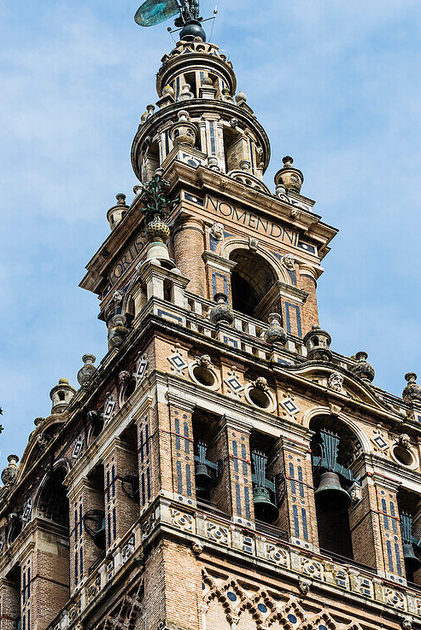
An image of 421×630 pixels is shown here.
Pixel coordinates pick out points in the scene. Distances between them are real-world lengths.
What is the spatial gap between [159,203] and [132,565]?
1062cm

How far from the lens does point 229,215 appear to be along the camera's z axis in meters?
56.3

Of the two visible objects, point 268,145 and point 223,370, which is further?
point 268,145

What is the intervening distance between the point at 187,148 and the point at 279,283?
4374mm

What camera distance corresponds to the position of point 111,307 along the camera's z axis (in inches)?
2266

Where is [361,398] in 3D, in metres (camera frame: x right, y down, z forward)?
(3.31, 1.82, 51.14)

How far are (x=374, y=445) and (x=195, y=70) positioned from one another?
15812 mm

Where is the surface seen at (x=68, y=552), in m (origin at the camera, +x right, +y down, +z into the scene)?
(-3.08, 5.16, 50.70)

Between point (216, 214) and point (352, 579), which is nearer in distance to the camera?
point (352, 579)

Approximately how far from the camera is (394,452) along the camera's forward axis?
167 ft

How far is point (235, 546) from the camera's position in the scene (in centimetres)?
4575

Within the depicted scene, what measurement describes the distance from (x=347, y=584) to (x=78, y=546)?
5736 mm

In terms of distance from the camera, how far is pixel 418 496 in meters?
50.4

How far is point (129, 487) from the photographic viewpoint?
48060 mm

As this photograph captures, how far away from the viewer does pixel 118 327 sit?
166ft

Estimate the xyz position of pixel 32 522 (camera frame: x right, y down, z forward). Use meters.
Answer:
(-3.89, 4.51, 50.97)

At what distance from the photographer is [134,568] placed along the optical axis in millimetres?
45412

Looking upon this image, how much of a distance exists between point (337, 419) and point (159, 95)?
15.3 m

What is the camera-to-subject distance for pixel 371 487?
163ft

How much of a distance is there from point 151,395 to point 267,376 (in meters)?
3.23

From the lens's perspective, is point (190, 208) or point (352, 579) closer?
point (352, 579)
